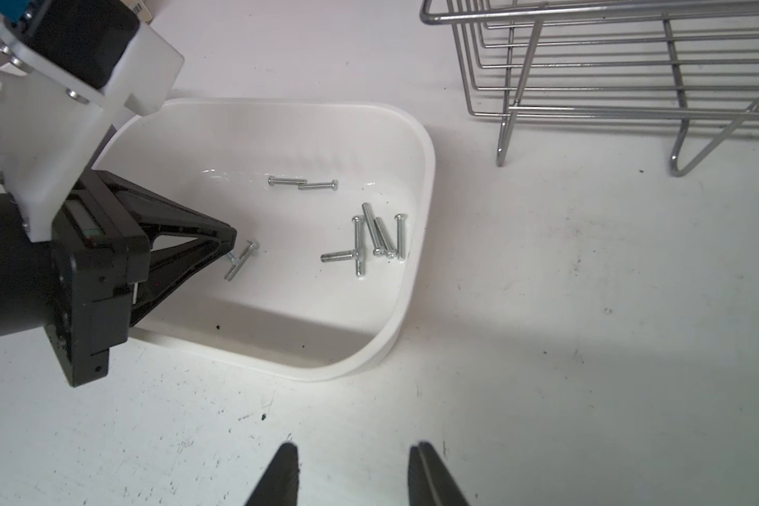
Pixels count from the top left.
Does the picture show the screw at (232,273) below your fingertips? No
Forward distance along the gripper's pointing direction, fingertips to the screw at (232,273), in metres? About 0.174 metres
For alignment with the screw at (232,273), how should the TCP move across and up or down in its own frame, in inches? Left: 3.6 inches, then down: 1.7 inches
